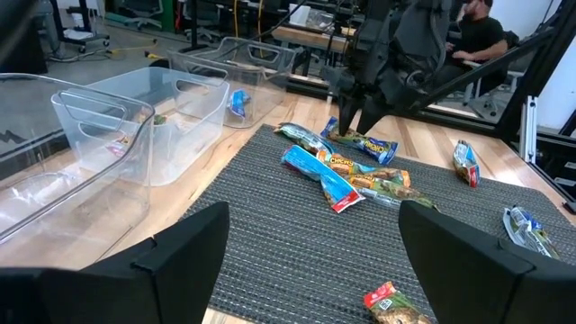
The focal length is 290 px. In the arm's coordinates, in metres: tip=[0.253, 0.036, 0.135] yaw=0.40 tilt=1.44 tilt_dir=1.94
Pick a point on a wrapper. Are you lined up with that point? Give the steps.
Wrapper: at (343, 196)
Where the gripper would land if lowered straight down: below the picture
Gap right in the picture ≈ 0.077 m
Gap up in the picture ≈ 0.207 m
Picture right, in the arm's axes = (cos(yaw), sin(yaw)) = (cos(0.40), sin(0.40)) = (0.921, 0.389)
Picture up, in the arm's axes = (-sin(yaw), cos(yaw)) = (-0.389, 0.921)
Move = gap right * picture right + gap up * picture up = 0.077 * (0.921, 0.389) + 0.207 * (-0.389, 0.921) = (-0.010, 0.221) m
Goal = tip + move = (0.253, 0.036) + (-0.010, 0.221) = (0.243, 0.257) m
Distance to move = sqrt((-0.010)^2 + 0.221^2) = 0.221 m
Lined up (within 0.02 m)? 0.221 >= 0.02, so no
